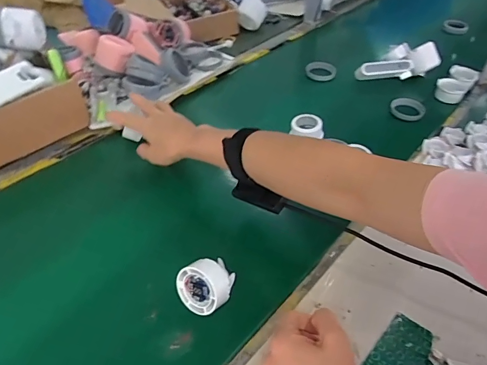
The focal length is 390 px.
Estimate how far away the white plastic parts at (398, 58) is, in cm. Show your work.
Opposite edges: (354, 72), (439, 53)
Physical size ≈ 17.3 cm
Size in the image = √((439 - 354)² + (72 - 53)²) = 87 px
Depth = focal length · physical size / size in the image = 390 · 17.3 / 87 = 77.6 cm
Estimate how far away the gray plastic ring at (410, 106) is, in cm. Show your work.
Opposite edges: (389, 104), (425, 114)
Physical size ≈ 6.8 cm
Size in the image = √((425 - 389)² + (114 - 104)²) = 37 px
Depth = focal length · physical size / size in the image = 390 · 6.8 / 37 = 71.7 cm
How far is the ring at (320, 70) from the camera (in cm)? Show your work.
Opposite edges: (305, 71), (336, 71)
Physical size ≈ 6.4 cm
Size in the image = 336 - 305 = 31 px
Depth = focal length · physical size / size in the image = 390 · 6.4 / 31 = 80.5 cm
